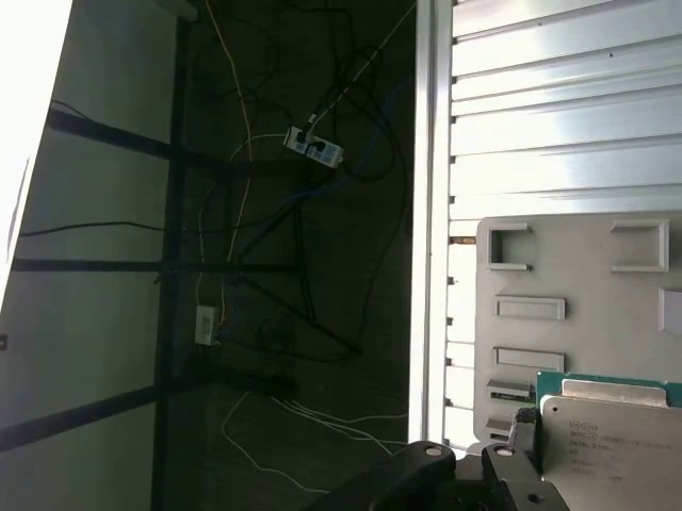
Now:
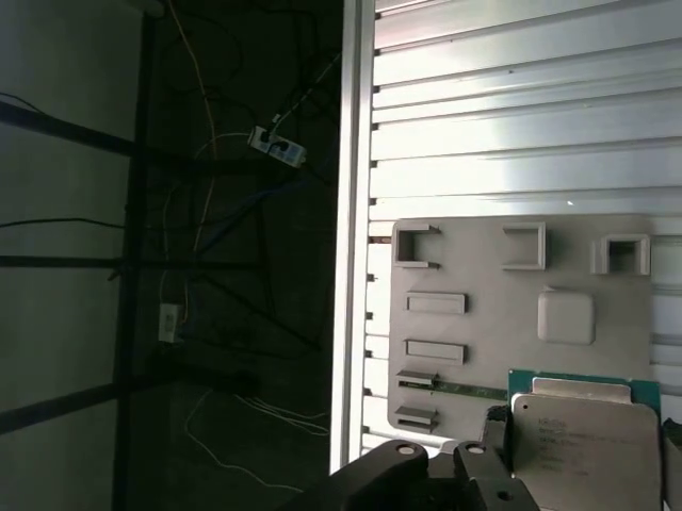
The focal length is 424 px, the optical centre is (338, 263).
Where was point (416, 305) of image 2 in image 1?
[507, 309]
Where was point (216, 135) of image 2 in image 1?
[252, 137]
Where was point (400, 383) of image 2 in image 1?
[492, 395]
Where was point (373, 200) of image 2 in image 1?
[452, 198]
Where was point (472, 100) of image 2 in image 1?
[566, 88]
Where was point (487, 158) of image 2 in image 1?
[589, 149]
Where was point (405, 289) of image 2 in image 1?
[494, 292]
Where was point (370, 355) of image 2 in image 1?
[450, 363]
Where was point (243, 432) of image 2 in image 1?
[281, 435]
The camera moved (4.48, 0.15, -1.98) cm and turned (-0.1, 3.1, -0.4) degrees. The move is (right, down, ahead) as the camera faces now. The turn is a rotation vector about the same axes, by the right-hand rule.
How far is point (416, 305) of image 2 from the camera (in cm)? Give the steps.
Same point in image 1: (507, 309)
Lens distortion: small
Without the rotation = (507, 309) rotated by (0.1, -3.1, 0.4) degrees = (481, 308)
Disparity in x = 481 - 416 = 65 px
Pixels from centre = 481 - 338 = 143 px
Depth = (focal length * move right - pixels from centre * move ahead) / disparity = (424 * 4.48 - 143 * (-1.98)) / 65 = (1899.52 - (-283.14)) / 65 = 2182.66 / 65 = 33.6 cm
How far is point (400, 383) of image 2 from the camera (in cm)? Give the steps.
Same point in image 1: (492, 395)
Lens distortion: small
Without the rotation = (492, 395) rotated by (0.1, -3.1, 0.4) degrees = (466, 393)
Disparity in x = 466 - 400 = 66 px
Pixels from centre = 466 - 338 = 128 px
Depth = (focal length * move right - pixels from centre * move ahead) / disparity = (424 * 4.48 - 128 * (-1.98)) / 66 = (1899.52 - (-253.44)) / 66 = 2152.96 / 66 = 32.6 cm
